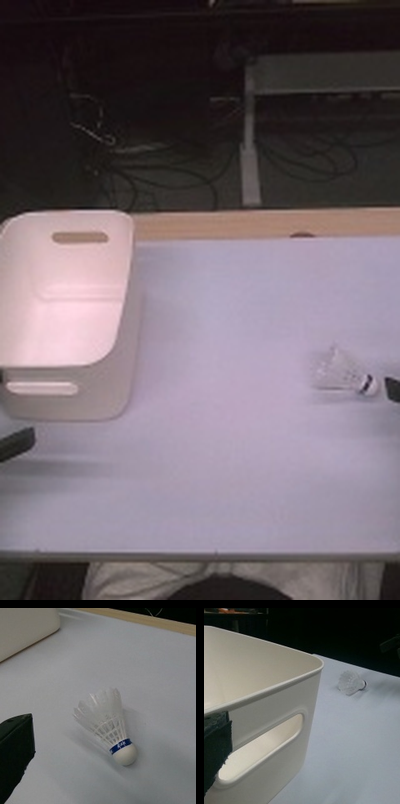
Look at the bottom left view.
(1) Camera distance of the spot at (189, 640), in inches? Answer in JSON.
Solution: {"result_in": 13.3}
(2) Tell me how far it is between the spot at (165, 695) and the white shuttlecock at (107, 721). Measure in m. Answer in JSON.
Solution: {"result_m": 0.108}
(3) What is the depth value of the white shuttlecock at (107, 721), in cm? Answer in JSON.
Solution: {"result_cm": 18.7}
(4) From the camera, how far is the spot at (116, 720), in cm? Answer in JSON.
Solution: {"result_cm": 18.9}
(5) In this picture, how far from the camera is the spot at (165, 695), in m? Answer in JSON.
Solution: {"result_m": 0.246}
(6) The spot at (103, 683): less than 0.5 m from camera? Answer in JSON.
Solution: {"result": true}
